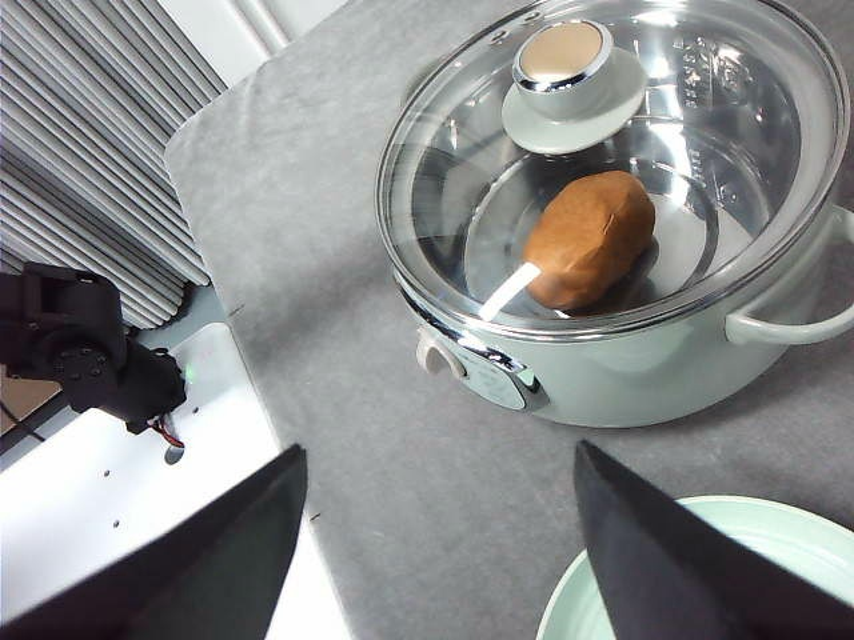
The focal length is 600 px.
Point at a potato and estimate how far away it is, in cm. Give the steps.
Pixel: (591, 232)
Edge pixels: (531, 294), (641, 184)
Span in pixels = √((641 - 531)² + (294 - 184)²) = 156 px
Real span ≈ 9.0 cm
Distance from the camera = focal length × real span / span in pixels = 600 × 9.0 / 156 = 34.6 cm
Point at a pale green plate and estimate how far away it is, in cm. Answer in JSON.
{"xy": [805, 543], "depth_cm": 30.1}
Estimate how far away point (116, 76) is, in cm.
126.4
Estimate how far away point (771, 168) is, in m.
0.33
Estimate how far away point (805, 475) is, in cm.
32.9
